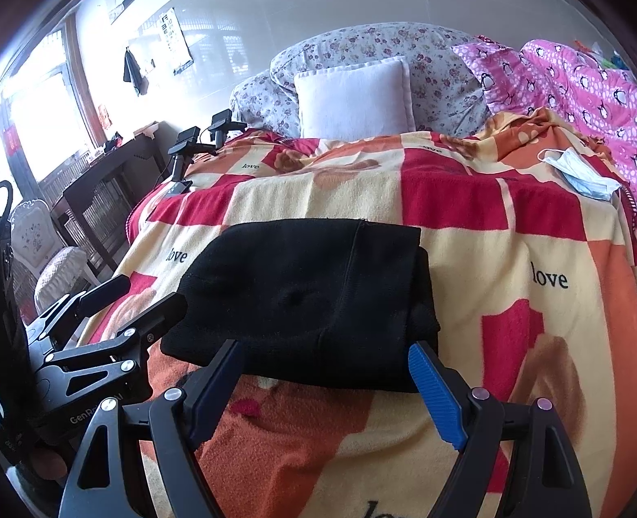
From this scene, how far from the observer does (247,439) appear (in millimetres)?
141

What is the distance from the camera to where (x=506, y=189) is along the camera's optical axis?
21.8cm

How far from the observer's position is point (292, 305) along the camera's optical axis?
7.02 inches

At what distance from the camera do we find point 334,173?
306 millimetres

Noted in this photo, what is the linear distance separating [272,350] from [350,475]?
0.098 m

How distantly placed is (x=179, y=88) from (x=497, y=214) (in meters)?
1.822

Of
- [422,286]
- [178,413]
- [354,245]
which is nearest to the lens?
[178,413]

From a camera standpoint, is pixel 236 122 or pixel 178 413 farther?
pixel 236 122

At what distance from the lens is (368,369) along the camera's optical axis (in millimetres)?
135

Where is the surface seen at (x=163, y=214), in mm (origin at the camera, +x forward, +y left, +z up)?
(398, 287, 87)

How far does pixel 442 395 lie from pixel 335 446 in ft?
0.290

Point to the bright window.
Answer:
(42, 117)

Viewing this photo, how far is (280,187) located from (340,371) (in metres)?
0.252

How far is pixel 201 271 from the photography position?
0.204m

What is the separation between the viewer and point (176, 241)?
0.366 metres

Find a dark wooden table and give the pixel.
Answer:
[117, 166]

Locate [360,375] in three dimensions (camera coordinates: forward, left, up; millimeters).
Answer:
(138, -25, -70)

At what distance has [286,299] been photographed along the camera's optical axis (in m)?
0.182

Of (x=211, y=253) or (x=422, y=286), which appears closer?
(x=422, y=286)
